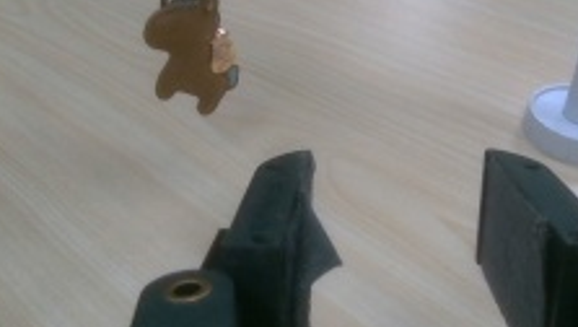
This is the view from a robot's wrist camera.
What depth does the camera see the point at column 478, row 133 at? 30.6 centimetres
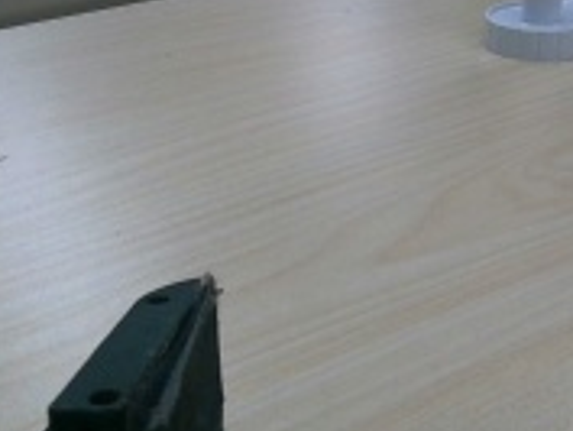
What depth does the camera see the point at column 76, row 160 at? 29.5 centimetres
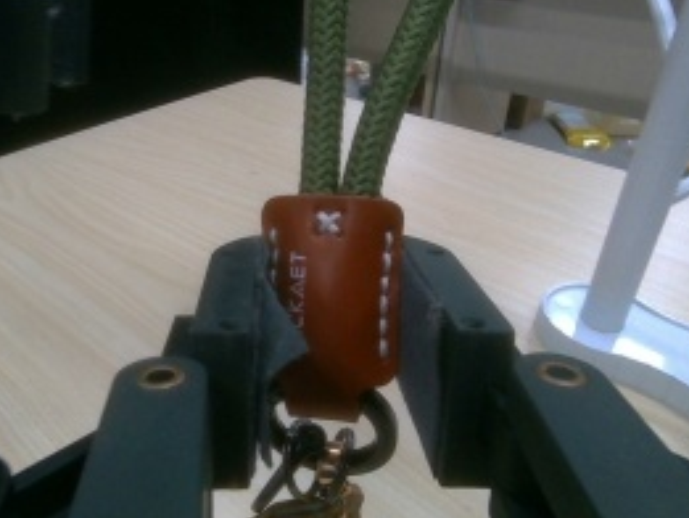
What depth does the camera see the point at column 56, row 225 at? 37.1 centimetres
